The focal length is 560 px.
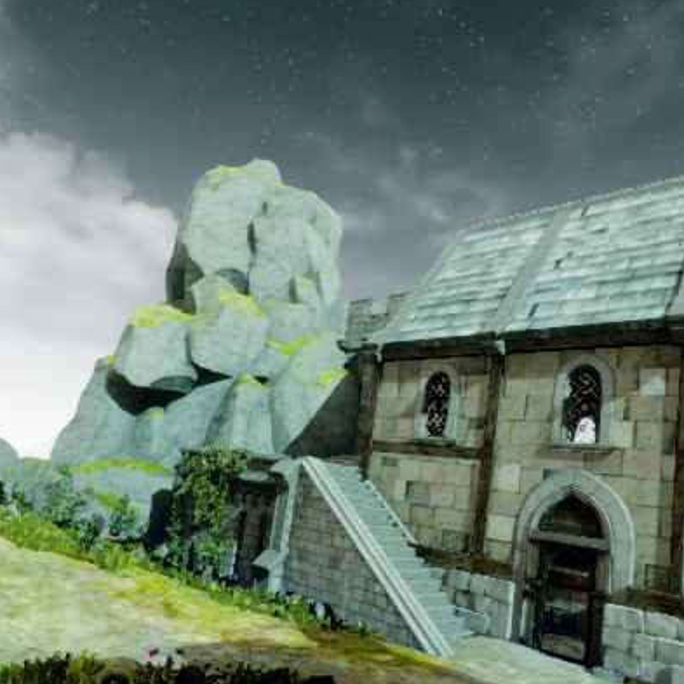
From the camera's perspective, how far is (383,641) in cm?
1129

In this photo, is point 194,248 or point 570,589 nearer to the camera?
point 570,589

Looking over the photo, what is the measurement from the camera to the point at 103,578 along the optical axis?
1120cm

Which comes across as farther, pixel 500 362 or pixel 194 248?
pixel 194 248

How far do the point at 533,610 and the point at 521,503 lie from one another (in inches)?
95.8

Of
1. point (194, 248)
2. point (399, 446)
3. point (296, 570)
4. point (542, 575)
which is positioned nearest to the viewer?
point (542, 575)

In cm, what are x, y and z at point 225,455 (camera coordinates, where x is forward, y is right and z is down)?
(1643, -353, 346)

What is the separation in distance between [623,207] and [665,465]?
9056 mm

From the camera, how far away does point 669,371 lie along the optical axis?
12.2m

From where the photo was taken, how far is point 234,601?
489 inches

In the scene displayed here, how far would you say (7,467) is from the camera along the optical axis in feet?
72.4

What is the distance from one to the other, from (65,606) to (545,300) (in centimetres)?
1342

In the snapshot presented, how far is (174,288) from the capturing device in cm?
2889

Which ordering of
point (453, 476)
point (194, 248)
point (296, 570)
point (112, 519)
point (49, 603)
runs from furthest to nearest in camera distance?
point (194, 248) → point (112, 519) → point (453, 476) → point (296, 570) → point (49, 603)

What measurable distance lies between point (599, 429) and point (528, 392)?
6.47 feet

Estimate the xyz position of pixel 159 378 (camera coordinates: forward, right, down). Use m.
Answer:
(20.59, -6.83, 1.44)

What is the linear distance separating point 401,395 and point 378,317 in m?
8.42

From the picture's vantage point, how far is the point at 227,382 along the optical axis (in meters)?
21.9

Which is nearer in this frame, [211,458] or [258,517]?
[258,517]

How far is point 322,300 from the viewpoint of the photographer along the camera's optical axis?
1008 inches

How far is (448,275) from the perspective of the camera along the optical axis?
763 inches

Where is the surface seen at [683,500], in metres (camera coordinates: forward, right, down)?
(11.12, 6.90, 3.25)

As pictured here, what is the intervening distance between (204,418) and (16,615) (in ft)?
41.0
